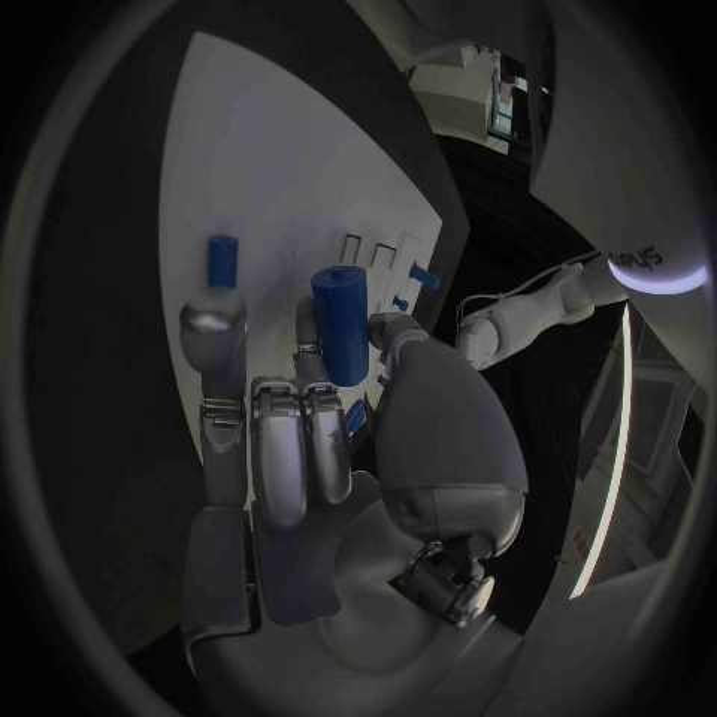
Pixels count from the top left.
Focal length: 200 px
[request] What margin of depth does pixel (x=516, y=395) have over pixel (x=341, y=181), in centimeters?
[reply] It's 66.8 cm deeper.
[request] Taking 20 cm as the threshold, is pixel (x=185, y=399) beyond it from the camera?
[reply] No
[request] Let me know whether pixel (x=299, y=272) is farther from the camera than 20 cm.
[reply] No
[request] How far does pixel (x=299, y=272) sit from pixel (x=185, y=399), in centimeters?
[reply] approx 10.0 cm
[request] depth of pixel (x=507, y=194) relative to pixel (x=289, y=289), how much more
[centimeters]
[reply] 72.2 cm farther.
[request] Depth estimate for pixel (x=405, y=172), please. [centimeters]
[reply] Maybe 17.1 cm.
